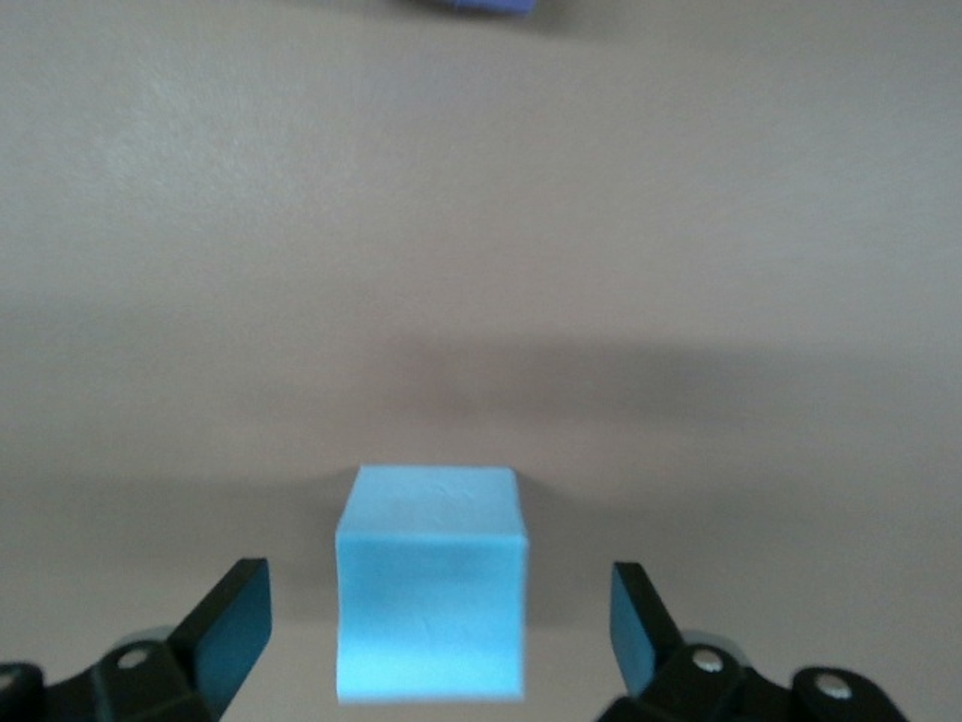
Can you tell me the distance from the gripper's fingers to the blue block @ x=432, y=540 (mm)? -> 21 millimeters
